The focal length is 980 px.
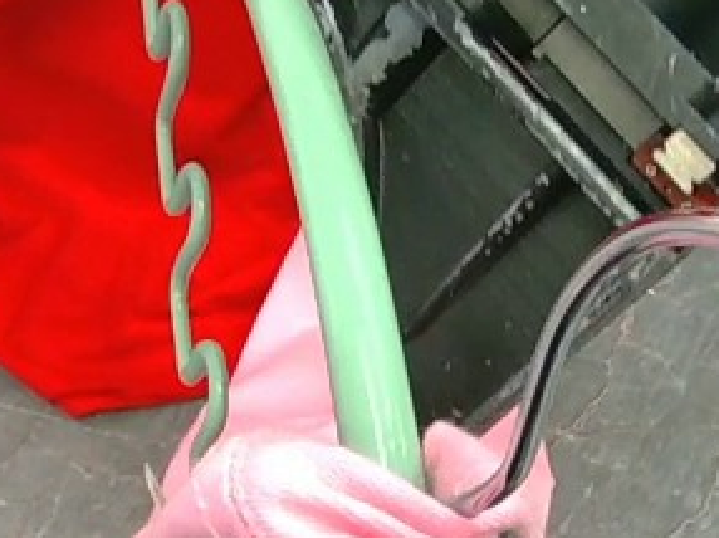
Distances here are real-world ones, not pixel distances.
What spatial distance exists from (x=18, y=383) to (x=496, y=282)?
0.397 metres

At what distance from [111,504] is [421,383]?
0.319 meters

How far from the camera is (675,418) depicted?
18.50 inches

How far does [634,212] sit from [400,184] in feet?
0.150

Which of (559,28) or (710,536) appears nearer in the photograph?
(559,28)

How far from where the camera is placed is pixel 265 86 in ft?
1.697

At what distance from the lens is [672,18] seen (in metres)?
0.177

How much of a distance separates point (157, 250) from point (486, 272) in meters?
0.399

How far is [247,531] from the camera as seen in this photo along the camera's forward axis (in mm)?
110

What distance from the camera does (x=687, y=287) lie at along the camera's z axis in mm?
522

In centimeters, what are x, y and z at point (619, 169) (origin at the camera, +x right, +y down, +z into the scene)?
(4.4, -1.7, 16.8)

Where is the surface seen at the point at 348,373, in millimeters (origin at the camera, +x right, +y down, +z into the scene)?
(-1, 14, 132)

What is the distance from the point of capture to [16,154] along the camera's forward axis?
569mm

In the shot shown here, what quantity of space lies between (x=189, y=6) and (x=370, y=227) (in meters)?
0.375

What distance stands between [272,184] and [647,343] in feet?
0.728

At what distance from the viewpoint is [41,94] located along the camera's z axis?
0.541 m

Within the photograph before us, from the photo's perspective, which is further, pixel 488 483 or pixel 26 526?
pixel 26 526

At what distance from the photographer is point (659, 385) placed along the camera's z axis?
48.3 cm

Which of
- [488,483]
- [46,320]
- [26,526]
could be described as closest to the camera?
[488,483]

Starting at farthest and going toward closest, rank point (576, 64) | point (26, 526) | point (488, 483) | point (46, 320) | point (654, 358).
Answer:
point (46, 320), point (654, 358), point (26, 526), point (576, 64), point (488, 483)

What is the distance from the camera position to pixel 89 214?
574 millimetres

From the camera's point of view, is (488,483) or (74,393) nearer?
(488,483)

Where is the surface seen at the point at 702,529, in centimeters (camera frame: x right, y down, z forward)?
(15.7, 11.9, 43.0)
